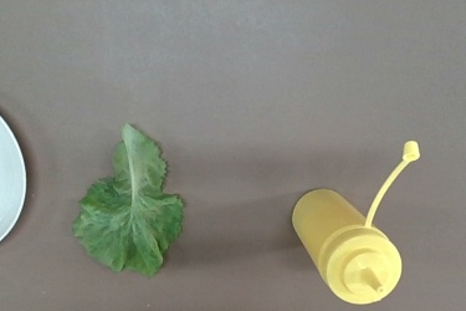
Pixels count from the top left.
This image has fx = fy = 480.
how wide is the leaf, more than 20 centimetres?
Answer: No.
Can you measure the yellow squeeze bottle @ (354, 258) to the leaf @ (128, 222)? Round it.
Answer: ~29 centimetres.
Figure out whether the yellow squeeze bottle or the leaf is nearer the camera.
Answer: The yellow squeeze bottle.
